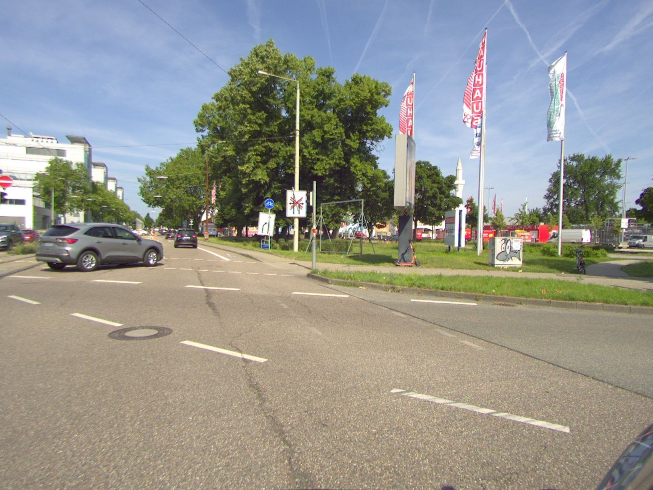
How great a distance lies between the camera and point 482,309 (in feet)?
27.9

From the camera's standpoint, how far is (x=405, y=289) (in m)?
11.1

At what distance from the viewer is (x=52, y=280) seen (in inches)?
439

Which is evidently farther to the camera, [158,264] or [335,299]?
[158,264]

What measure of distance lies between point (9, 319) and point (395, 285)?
27.9 feet

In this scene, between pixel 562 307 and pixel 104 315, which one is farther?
pixel 562 307

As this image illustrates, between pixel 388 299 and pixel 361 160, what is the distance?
3631 cm

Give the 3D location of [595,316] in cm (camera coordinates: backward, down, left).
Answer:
(-801, 134, -525)

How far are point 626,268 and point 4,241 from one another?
111 feet

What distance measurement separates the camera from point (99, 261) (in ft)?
46.4

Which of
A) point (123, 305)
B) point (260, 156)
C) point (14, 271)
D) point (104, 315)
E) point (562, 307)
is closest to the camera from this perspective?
point (104, 315)

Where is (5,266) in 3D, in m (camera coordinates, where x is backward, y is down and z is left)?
(-14.89, 0.76, 11.92)

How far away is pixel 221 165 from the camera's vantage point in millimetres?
64055

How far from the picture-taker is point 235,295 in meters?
9.37

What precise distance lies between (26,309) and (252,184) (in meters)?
37.6

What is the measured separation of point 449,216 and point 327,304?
722 inches

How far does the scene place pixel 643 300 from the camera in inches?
356

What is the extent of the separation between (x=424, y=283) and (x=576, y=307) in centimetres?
350

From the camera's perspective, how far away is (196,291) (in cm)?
989

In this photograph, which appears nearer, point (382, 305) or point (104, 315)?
point (104, 315)

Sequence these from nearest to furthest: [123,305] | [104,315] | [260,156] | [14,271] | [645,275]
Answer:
[104,315] < [123,305] < [14,271] < [645,275] < [260,156]

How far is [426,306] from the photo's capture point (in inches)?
343

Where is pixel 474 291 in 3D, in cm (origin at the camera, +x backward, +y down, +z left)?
(-1032, 113, -374)
